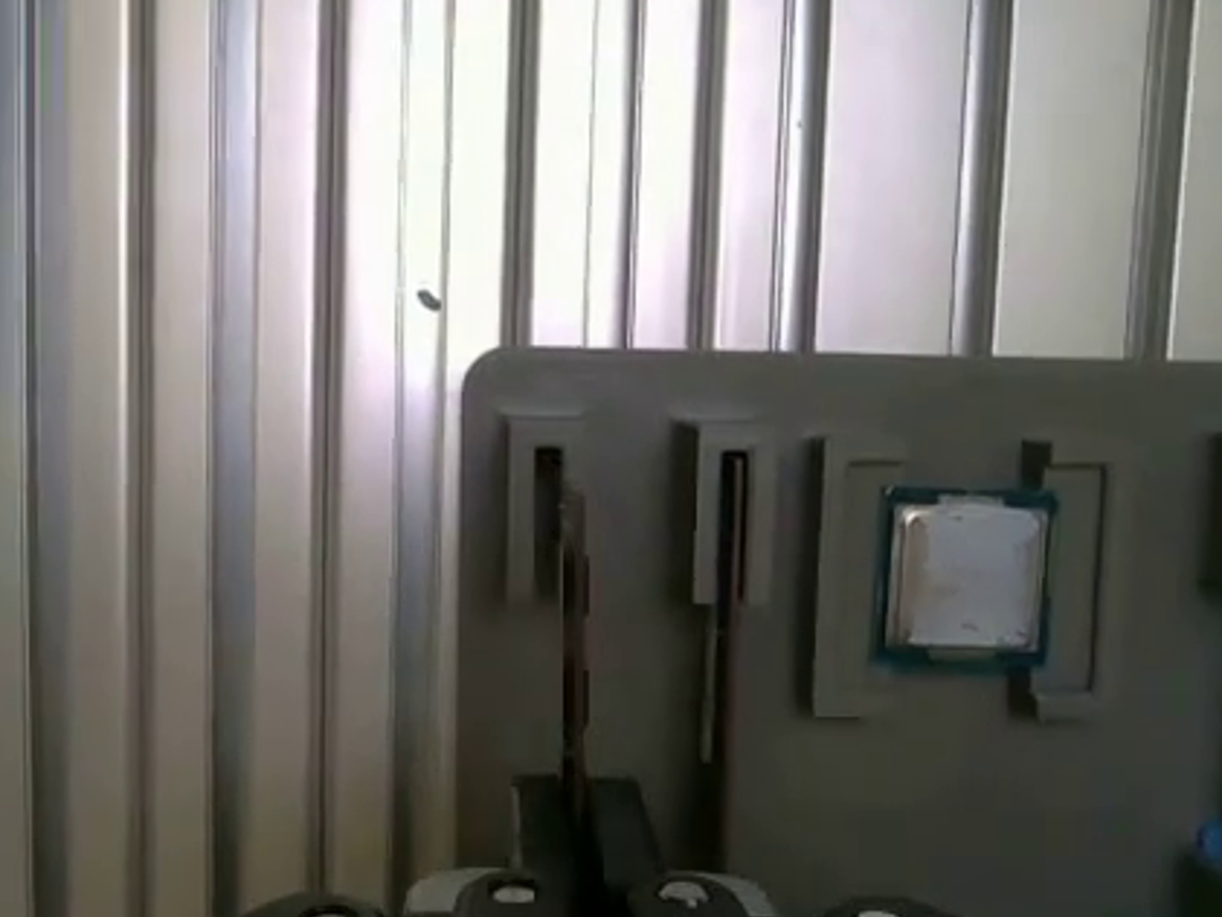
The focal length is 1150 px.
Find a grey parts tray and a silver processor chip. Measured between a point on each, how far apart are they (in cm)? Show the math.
Grey parts tray: pixel (1031, 802), depth: about 25.0 cm
Silver processor chip: pixel (968, 555), depth: about 23.3 cm
Offset in the image plane: about 5.9 cm
Depth offset = 25.0 - 23.3 = 1.7 cm
Distance = sqrt(offset in the image plane^2 + depth offset^2) = sqrt(5.9^2 + 1.7^2) = 6.1 cm
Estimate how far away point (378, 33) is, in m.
0.24
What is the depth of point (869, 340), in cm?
24.6
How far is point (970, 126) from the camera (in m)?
0.24
